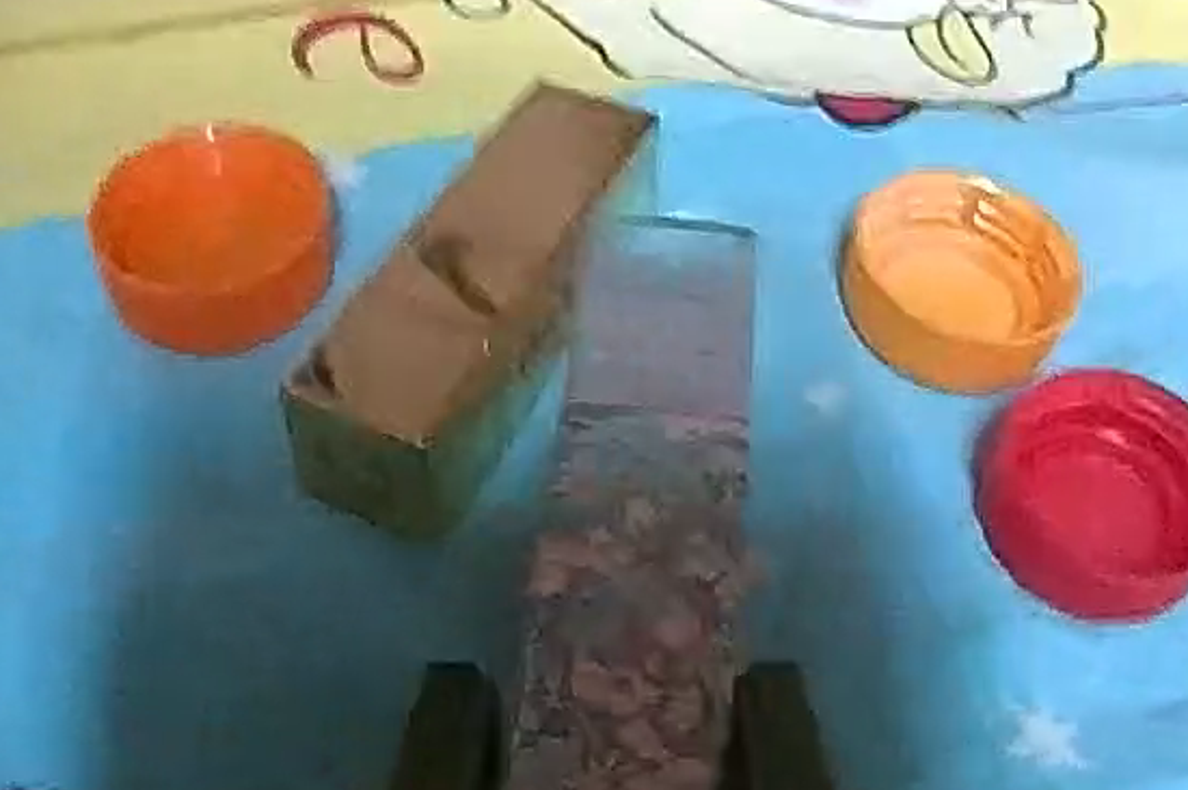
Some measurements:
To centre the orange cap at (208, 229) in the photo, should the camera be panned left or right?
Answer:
left
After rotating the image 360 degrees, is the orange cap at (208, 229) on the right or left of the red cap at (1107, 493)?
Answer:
left
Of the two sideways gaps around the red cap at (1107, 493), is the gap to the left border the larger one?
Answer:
yes
